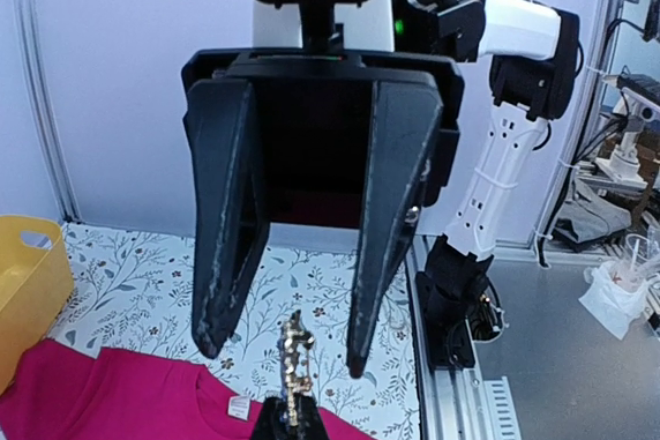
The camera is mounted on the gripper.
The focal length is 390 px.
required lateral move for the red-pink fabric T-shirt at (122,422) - Left.
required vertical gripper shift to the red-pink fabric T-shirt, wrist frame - Down by 0.318m.
